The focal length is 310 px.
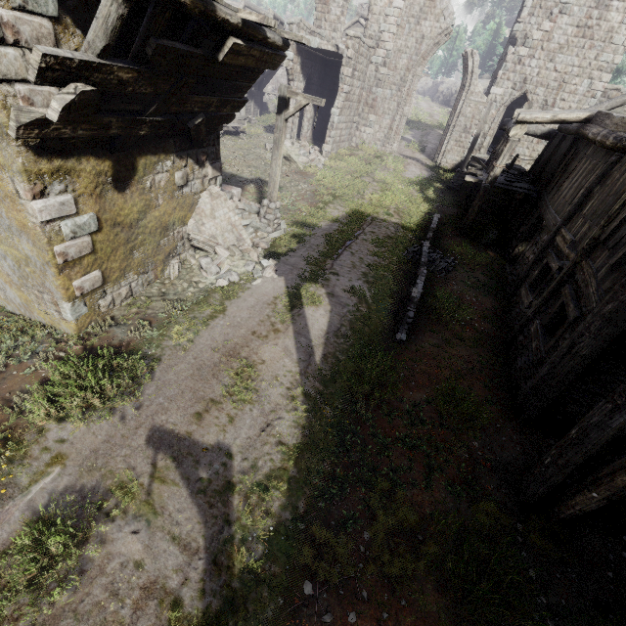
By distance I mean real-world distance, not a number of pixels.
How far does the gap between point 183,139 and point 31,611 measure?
927 centimetres

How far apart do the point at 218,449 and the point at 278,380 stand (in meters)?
1.87

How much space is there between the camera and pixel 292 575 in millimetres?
4488

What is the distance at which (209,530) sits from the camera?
4.61m

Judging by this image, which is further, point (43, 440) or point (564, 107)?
point (564, 107)

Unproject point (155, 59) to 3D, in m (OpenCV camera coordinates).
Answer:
(-2.55, -4.10, 5.06)

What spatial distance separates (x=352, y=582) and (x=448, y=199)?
19.0 metres

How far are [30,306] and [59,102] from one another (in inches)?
192

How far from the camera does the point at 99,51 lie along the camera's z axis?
4402mm

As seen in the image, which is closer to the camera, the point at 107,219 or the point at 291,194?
the point at 107,219

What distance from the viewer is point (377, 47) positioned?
2142cm

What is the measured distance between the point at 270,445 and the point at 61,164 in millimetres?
6268

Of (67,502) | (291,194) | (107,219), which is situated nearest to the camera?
(67,502)

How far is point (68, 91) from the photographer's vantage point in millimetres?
4230

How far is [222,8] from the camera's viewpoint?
527 cm

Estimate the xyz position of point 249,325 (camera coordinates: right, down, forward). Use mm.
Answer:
(-1620, 314, 8039)

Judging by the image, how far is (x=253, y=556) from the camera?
14.8ft

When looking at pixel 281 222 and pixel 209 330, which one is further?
pixel 281 222

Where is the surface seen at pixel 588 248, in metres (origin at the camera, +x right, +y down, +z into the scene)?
(6.52, -1.52, 7.41)

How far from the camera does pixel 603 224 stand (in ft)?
23.4

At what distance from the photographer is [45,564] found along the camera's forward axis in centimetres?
405

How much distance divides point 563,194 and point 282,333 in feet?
35.3

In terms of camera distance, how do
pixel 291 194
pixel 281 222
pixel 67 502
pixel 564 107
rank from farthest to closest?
pixel 564 107, pixel 291 194, pixel 281 222, pixel 67 502
